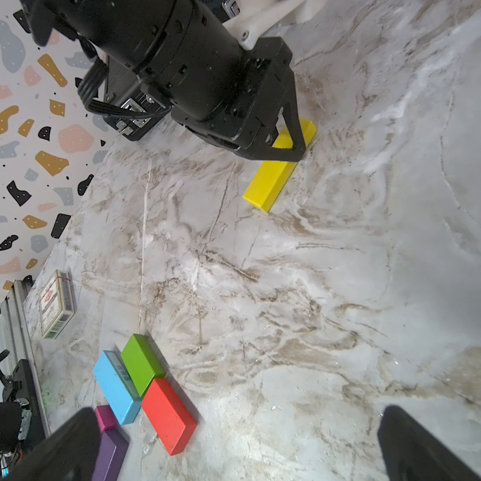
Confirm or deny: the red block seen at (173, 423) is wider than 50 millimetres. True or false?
false
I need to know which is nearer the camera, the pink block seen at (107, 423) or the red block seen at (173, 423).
the red block
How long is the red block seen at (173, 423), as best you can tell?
around 63 millimetres
